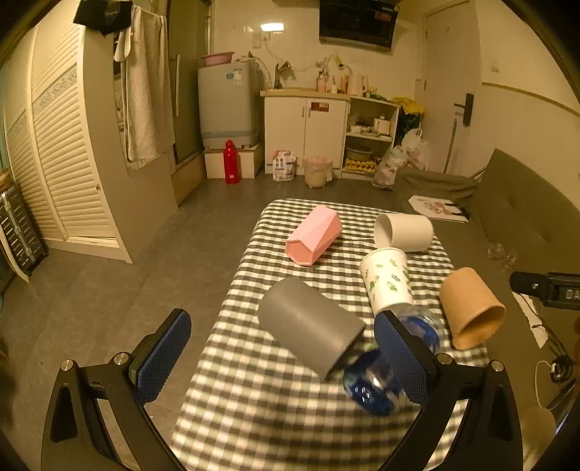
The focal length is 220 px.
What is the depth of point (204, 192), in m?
1.717
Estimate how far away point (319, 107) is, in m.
1.575
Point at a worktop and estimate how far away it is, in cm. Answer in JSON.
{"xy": [254, 406], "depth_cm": 18.1}
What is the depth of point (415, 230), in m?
0.332
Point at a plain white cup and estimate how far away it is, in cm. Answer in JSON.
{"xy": [404, 232], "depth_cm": 32.9}
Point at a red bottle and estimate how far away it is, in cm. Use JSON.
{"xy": [231, 163], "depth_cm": 175.2}
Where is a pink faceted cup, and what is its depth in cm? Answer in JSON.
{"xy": [314, 236], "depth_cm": 32.7}
